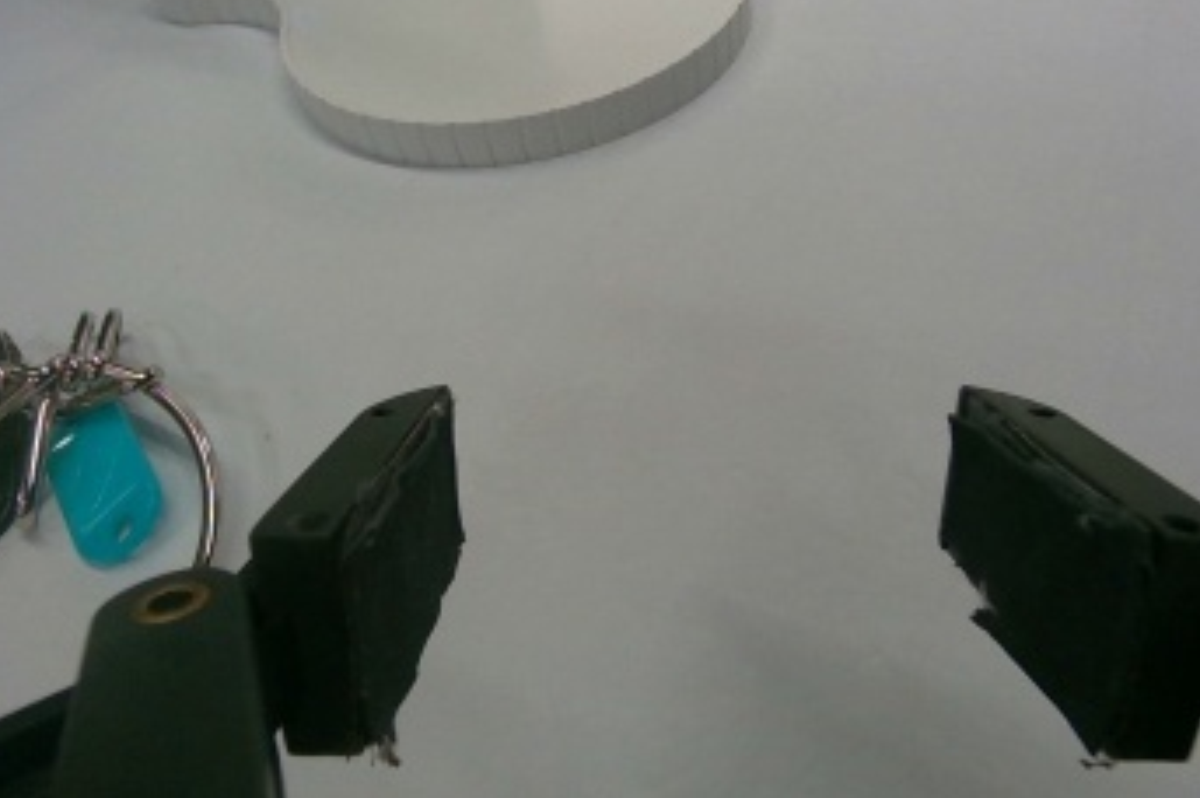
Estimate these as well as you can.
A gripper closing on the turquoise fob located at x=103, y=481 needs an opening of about 2.1 centimetres.
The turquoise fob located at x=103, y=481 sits 16.8 centimetres from the camera.
